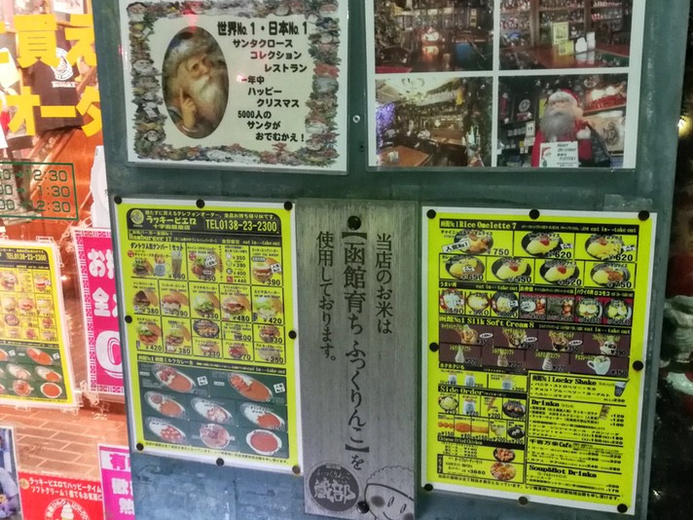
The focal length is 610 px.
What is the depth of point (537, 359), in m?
0.719
